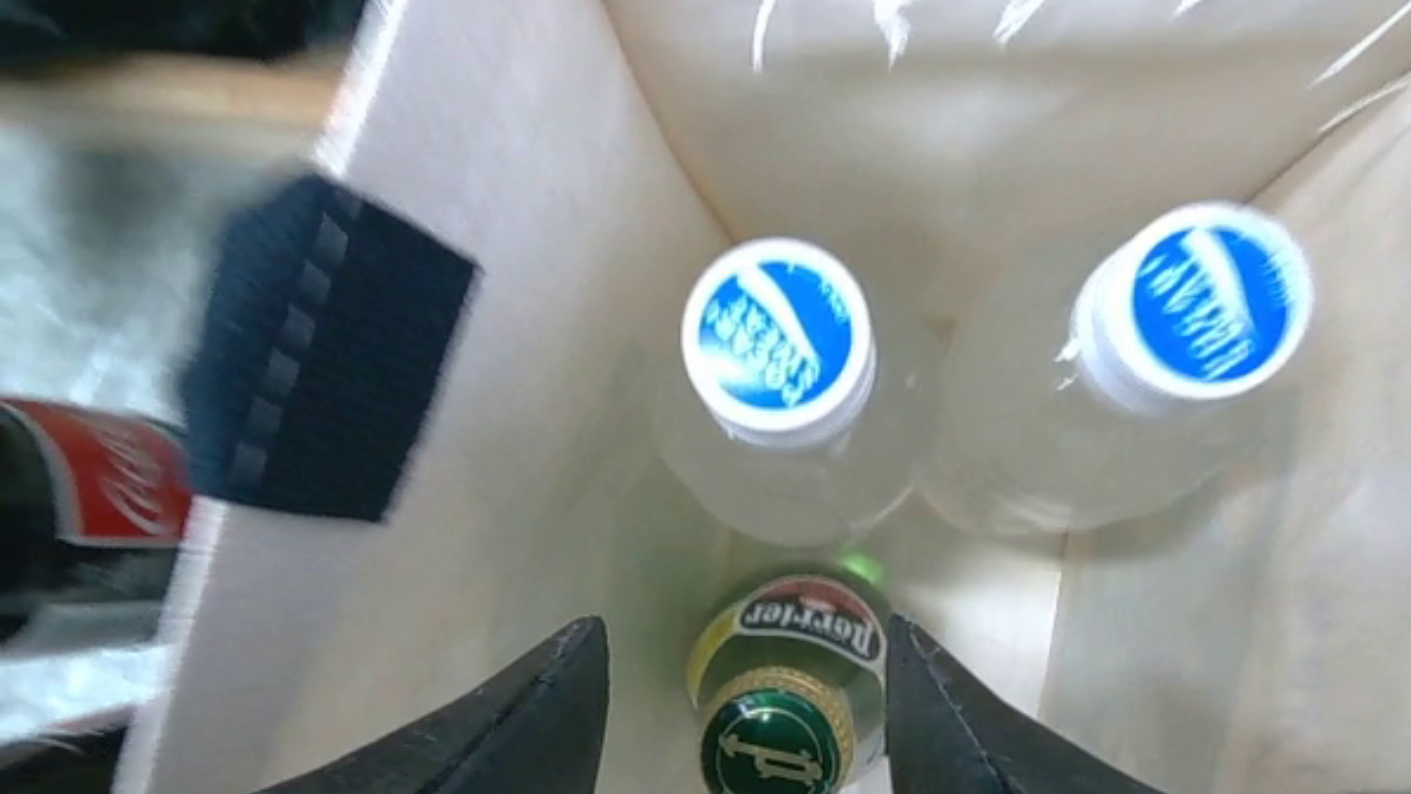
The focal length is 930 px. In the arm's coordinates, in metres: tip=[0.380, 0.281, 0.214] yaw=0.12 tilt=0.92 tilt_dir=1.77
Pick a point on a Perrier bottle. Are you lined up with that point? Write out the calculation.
Perrier bottle: at (795, 610)
Where the gripper would land if lowered straight down: (784, 621)
Offset right in the picture ≈ 0.002 m
Offset up in the picture ≈ 0.002 m
Picture right, in the arm's axes = (cos(yaw), sin(yaw)) = (cos(0.12), sin(0.12)) = (0.993, 0.120)
Picture up, in the arm's axes = (-sin(yaw), cos(yaw)) = (-0.120, 0.993)
Move = offset right · picture right + offset up · picture up = 0.002 · (0.993, 0.120) + 0.002 · (-0.120, 0.993) = (0.002, 0.002) m
Goal = tip + move = (0.380, 0.281) + (0.002, 0.002) = (0.382, 0.283) m
Distance to move = √(0.002² + 0.002²) = 0.003 m
Lined up (within 0.02 m)? 0.003 < 0.02, so yes
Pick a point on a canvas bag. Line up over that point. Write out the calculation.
Canvas bag: at (575, 126)
Where the gripper would land if lowered straight down: (784, 621)
Offset right in the picture ≈ -0.024 m
Offset up in the picture ≈ 0.079 m
Picture right, in the arm's axes = (cos(yaw), sin(yaw)) = (cos(0.12), sin(0.12)) = (0.993, 0.120)
Picture up, in the arm's axes = (-sin(yaw), cos(yaw)) = (-0.120, 0.993)
Move = offset right · picture right + offset up · picture up = -0.024 · (0.993, 0.120) + 0.079 · (-0.120, 0.993) = (-0.033, 0.076) m
Goal = tip + move = (0.380, 0.281) + (-0.033, 0.076) = (0.347, 0.357) m
Distance to move = √((-0.033)² + 0.076²) = 0.083 m
Lined up before the move (within 0.02 m)? 0.083 ≥ 0.02, so no
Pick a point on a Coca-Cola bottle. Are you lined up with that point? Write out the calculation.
Coca-Cola bottle: at (98, 492)
Where the gripper would land if lowered straight down: (784, 621)
Offset right in the picture ≈ -0.151 m
Offset up in the picture ≈ 0.029 m
Picture right, in the arm's axes = (cos(yaw), sin(yaw)) = (cos(0.12), sin(0.12)) = (0.993, 0.120)
Picture up, in the arm's axes = (-sin(yaw), cos(yaw)) = (-0.120, 0.993)
Move = offset right · picture right + offset up · picture up = -0.151 · (0.993, 0.120) + 0.029 · (-0.120, 0.993) = (-0.153, 0.011) m
Goal = tip + move = (0.380, 0.281) + (-0.153, 0.011) = (0.227, 0.292) m
Distance to move = √((-0.153)² + 0.011²) = 0.153 m
Lined up (within 0.02 m)? 0.153 ≥ 0.02, so no
